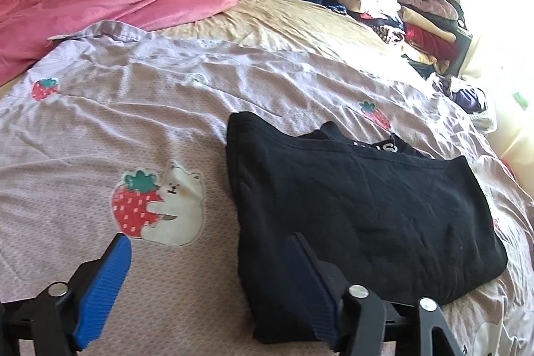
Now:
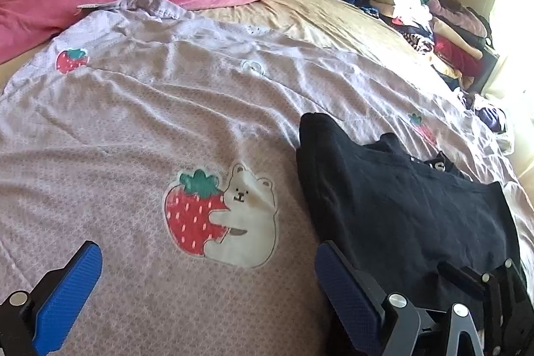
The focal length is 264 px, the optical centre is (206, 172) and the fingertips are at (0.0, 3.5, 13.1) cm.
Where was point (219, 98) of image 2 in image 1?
[163, 110]
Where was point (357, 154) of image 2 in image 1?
[287, 144]
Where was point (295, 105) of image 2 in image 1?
[231, 107]
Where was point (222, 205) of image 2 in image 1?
[158, 197]
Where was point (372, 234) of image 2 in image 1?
[290, 213]
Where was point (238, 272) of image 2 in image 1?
[167, 249]
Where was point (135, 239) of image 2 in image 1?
[89, 228]
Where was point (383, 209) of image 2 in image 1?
[307, 191]
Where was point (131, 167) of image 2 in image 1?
[87, 173]
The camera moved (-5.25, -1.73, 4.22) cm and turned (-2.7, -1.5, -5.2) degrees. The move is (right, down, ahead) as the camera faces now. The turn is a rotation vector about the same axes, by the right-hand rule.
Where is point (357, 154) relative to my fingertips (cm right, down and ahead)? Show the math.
Match in image 1: (287, 144)
Lens distortion: too large to triangulate
Depth ≈ 23.8 cm
Right of the camera ≈ 15.4 cm
Down from the camera ≈ -1.8 cm
From the fingertips = (right, down, depth) − fingertips = (15.4, -1.8, 23.8) − (0.0, 3.5, 13.1) = (15.4, -5.3, 10.7) cm
Would closing now pinch that exact spot? no
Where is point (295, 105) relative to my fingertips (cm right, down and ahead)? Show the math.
Match in image 1: (231, 107)
Lens distortion: too large to triangulate
Depth ≈ 28.0 cm
Right of the camera ≈ 10.0 cm
Down from the camera ≈ -7.6 cm
From the fingertips = (right, down, depth) − fingertips = (10.0, -7.6, 28.0) − (0.0, 3.5, 13.1) = (10.0, -11.1, 14.9) cm
Would closing now pinch that exact spot? no
